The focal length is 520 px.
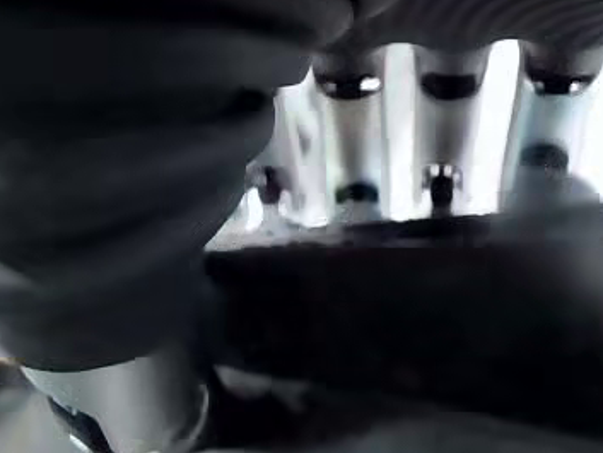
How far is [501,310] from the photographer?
0.073 metres

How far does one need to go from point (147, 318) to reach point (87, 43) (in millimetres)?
44

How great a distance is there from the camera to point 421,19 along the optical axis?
8.5 centimetres

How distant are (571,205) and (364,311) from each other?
3.7 centimetres

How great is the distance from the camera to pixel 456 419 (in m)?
0.079

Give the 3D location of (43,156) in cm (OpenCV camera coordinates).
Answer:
(-2.7, -0.7, 6.0)

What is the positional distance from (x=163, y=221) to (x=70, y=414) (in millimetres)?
43

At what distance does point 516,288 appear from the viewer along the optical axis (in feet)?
0.232

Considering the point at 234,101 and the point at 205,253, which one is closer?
the point at 234,101

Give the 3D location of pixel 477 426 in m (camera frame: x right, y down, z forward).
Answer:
(0.028, 0.032, 0.077)

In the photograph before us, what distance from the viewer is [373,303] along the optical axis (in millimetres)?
86

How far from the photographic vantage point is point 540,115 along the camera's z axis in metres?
0.115

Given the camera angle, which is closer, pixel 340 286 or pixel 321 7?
pixel 321 7

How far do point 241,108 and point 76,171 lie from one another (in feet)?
0.071

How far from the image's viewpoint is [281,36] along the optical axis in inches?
2.50

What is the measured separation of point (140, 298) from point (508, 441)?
60mm

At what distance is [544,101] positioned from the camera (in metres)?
0.113

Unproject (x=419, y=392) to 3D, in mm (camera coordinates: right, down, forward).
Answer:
(20, 28, 83)

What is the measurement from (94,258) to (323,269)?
0.119 ft

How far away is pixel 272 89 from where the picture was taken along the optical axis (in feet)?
0.241
